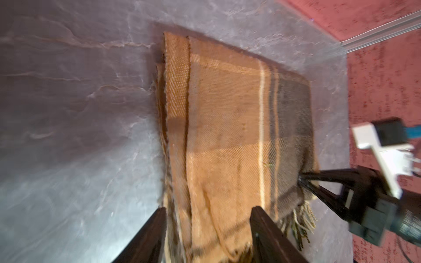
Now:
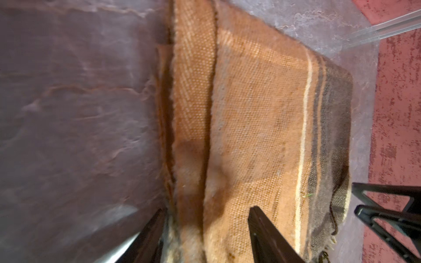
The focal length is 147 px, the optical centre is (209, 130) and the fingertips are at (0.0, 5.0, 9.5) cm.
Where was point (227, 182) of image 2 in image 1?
[202, 146]
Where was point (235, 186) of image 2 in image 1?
[208, 150]
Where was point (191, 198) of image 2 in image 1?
[178, 152]
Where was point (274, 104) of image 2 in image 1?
[234, 98]
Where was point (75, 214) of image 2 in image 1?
[109, 158]
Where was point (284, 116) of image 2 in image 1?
[242, 106]
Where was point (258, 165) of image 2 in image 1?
[224, 138]
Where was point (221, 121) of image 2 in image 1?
[195, 106]
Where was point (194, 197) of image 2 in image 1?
[180, 152]
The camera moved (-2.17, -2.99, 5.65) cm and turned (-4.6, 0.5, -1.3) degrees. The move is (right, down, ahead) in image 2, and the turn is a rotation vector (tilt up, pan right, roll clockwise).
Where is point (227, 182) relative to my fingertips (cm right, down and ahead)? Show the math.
Same point in image 1: (202, 146)
Lens distortion: small
With the camera's turn undone = (202, 146) rotated by (4.6, -0.5, 1.3) degrees = (201, 134)
Disparity in y = 134 − 182 = -48 px
Pixels from centre = 134 − 130 = 4 px
Depth = (focal length × move down − pixels from centre × move ahead) / disparity = (147 × (-2.99) − 4 × 5.65) / (-48) = (-439.53 − 22.6) / (-48) = -462.13 / (-48) = 9.6 cm
Right of the camera ≈ 1.2 cm
Down from the camera ≈ 3.2 cm
Offset = (right, down, depth) − fingertips = (1.2, 3.2, 9.6) − (0.0, 5.0, 9.5) = (1.2, -1.8, 0.1) cm
Would the fingertips close on that exact spot? maybe
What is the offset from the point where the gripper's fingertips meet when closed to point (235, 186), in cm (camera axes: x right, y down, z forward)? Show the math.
Same point in image 1: (208, 150)
Lens distortion: small
With the camera's turn undone = (208, 150) rotated by (4.6, -0.5, 1.3) degrees = (206, 138)
Disparity in y = 138 − 186 = -48 px
Pixels from centre = 138 − 130 = 8 px
Depth = (focal length × move down − pixels from centre × move ahead) / disparity = (147 × (-2.99) − 8 × 5.65) / (-48) = (-439.53 − 45.2) / (-48) = -484.73 / (-48) = 10.1 cm
Right of the camera ≈ 1.8 cm
Down from the camera ≈ 3.6 cm
Offset = (right, down, depth) − fingertips = (1.8, 3.6, 10.1) − (0.0, 5.0, 9.5) = (1.8, -1.4, 0.6) cm
Would the fingertips close on that exact spot? maybe
